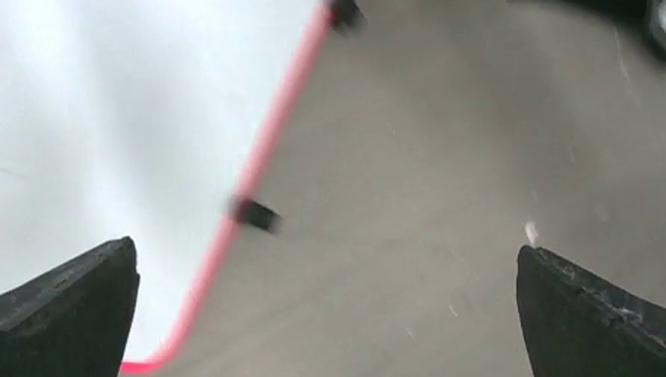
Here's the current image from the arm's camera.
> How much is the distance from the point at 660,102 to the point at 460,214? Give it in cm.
20.3 centimetres.
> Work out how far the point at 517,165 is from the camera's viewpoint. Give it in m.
0.467 metres.
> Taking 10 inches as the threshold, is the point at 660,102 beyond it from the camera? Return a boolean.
True
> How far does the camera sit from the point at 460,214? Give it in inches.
17.7 inches.
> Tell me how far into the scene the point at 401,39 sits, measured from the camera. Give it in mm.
440 millimetres.
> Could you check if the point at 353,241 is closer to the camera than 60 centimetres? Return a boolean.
True
